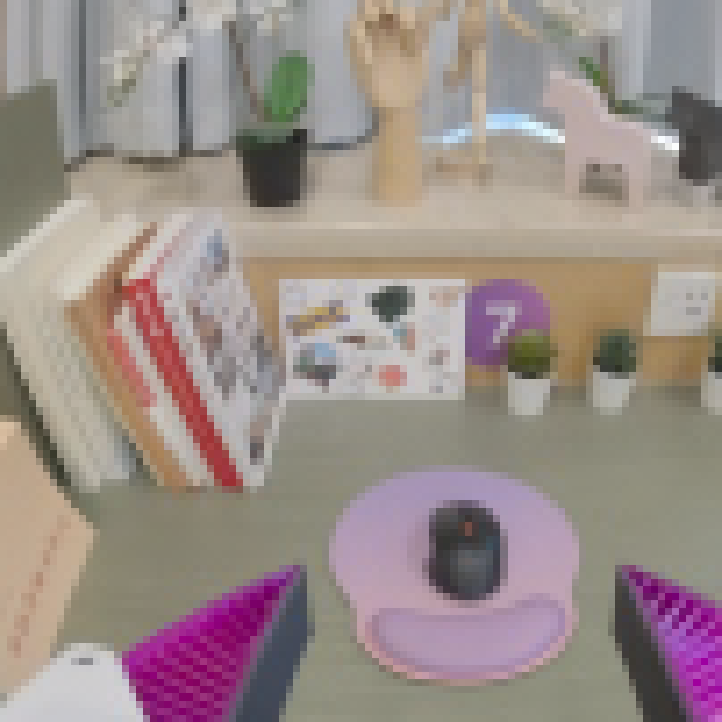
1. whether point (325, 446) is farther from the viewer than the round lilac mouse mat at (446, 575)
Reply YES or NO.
YES
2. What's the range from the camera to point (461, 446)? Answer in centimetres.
68.5
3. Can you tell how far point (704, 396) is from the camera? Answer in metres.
0.702
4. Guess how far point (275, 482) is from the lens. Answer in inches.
25.7
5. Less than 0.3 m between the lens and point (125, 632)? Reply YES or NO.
NO
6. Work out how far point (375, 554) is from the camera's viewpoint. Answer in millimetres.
564
